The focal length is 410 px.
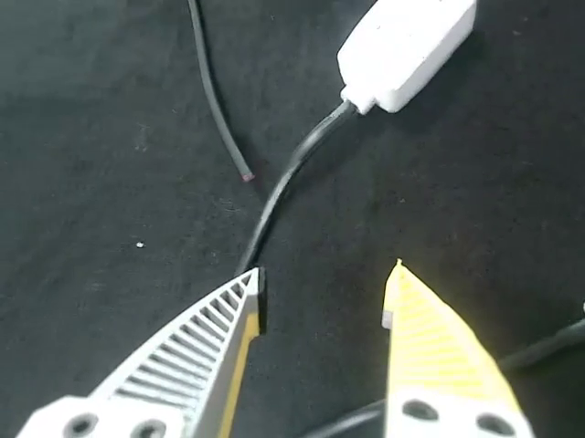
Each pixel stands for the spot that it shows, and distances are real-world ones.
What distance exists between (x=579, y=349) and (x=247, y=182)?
0.127 meters

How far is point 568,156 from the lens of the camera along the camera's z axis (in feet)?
0.465

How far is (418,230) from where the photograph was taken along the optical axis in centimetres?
14.9

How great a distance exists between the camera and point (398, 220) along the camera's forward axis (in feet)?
0.498

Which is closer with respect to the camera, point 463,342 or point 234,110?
point 463,342

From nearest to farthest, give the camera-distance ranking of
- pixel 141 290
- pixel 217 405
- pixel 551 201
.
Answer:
pixel 217 405, pixel 551 201, pixel 141 290

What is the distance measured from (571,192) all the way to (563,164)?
0.010 meters

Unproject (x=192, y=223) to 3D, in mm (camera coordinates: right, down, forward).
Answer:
(-38, 4, 176)

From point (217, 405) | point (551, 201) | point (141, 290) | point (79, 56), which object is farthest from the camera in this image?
point (79, 56)

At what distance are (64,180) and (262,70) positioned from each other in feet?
0.358

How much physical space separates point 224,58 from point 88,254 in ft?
0.356

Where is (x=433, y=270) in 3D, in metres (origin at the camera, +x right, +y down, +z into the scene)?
(0.052, 0.020, 0.144)

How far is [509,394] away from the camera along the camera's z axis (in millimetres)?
80

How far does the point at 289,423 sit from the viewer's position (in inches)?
5.67

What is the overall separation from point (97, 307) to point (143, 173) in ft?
0.201

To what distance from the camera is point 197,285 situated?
0.550 ft

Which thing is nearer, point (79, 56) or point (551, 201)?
point (551, 201)

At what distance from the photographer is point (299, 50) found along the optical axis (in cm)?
18.4

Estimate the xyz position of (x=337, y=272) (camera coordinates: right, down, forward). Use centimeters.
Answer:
(2.0, 2.2, 15.3)

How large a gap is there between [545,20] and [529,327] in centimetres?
11.4

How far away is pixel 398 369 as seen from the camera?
0.090 m

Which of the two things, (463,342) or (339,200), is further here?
(339,200)

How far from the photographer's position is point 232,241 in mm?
169
